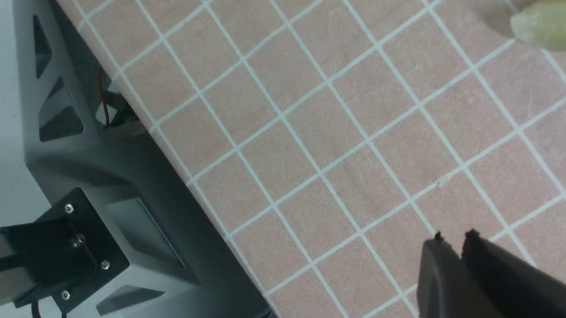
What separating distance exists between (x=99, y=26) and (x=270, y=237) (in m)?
0.205

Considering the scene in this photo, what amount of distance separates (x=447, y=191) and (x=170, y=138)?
199 mm

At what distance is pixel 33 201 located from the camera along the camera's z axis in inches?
18.03

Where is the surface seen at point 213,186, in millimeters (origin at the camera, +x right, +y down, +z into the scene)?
(-51, 20, 310)

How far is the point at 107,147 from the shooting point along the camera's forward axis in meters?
0.584

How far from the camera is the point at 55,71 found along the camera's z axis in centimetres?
45.9

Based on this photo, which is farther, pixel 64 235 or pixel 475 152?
pixel 64 235

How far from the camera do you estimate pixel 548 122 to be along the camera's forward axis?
10.54 inches

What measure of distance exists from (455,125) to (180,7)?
0.692 feet

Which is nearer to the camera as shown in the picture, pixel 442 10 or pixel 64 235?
pixel 442 10

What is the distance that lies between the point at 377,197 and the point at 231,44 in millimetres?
150

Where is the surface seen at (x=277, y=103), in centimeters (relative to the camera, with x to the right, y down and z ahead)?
(-0.4, -4.0, 30.2)

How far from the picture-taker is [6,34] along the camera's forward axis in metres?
0.388

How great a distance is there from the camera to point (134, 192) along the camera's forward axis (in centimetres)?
53.4

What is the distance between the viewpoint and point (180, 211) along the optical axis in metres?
0.612

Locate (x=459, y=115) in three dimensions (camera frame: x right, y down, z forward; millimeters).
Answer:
(115, -28, 279)

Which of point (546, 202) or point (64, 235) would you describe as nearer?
point (546, 202)

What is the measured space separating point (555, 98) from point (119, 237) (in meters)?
0.327

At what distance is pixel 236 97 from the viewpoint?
1.008 feet

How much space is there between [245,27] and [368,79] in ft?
0.313

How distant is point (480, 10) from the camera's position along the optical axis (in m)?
0.276
